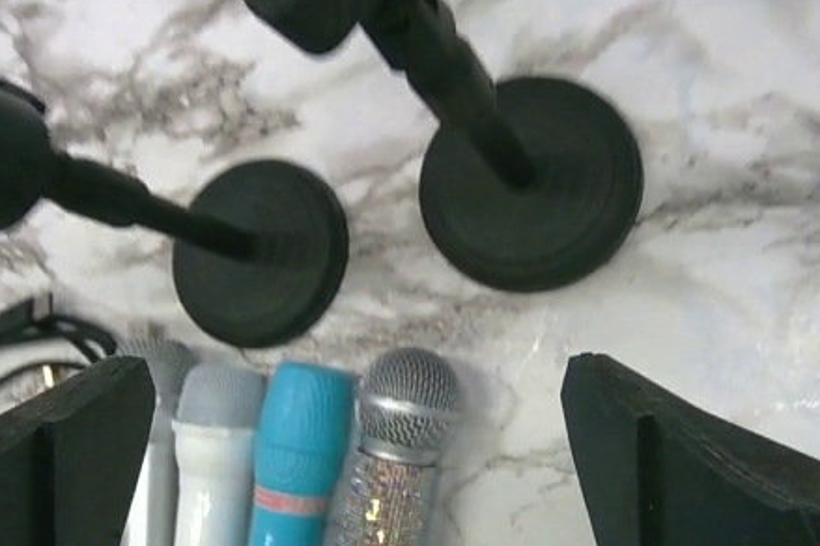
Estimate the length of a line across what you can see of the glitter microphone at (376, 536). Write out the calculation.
Actual span: about 4.2 cm
Edges: (334, 529), (420, 545)
Apparent span = sqrt((420 - 334)^2 + (545 - 529)^2) = 87 px
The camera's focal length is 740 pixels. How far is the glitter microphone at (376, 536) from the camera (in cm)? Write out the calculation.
Depth = focal length * actual span / apparent span = 740 * 4.2 / 87 = 35.7 cm
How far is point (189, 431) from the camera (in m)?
0.366
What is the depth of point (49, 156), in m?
0.219
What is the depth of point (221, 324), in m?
0.408
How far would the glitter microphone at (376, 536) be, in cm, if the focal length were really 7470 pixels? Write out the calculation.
Depth = focal length * actual span / apparent span = 7470 * 4.2 / 87 = 360.6 cm
